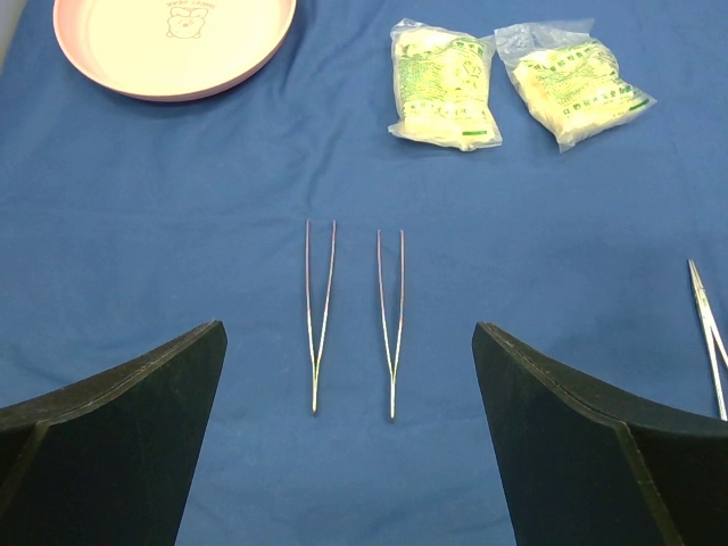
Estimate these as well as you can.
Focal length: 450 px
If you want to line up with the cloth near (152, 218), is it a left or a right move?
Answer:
The cloth near (152, 218)? left.
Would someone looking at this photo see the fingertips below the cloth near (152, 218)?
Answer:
Yes.
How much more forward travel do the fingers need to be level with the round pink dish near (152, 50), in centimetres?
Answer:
32.1 centimetres ahead.
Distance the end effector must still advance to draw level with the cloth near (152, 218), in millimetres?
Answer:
Estimated 167 millimetres.
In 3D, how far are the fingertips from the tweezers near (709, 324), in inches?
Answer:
I'd put it at 11.5 inches.
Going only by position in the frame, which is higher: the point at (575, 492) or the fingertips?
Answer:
The fingertips are higher in the frame.
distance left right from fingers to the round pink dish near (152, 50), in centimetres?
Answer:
Should be 18.2 centimetres to the left.
